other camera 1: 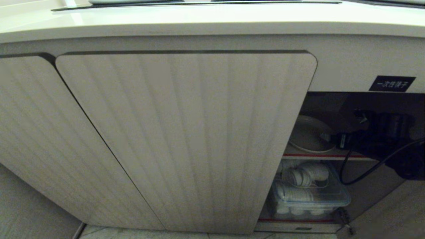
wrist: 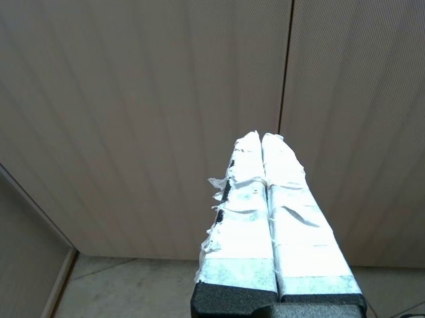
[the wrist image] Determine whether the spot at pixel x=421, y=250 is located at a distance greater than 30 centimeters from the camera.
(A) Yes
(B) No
A
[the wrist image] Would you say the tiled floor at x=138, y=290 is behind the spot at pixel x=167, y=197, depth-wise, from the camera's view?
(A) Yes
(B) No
A
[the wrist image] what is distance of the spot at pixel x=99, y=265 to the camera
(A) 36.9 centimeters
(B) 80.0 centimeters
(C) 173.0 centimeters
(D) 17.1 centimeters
B
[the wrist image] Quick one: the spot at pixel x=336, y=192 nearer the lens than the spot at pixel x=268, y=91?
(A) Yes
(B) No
B
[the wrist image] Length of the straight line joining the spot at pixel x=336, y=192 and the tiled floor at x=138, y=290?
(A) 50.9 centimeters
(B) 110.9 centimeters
A
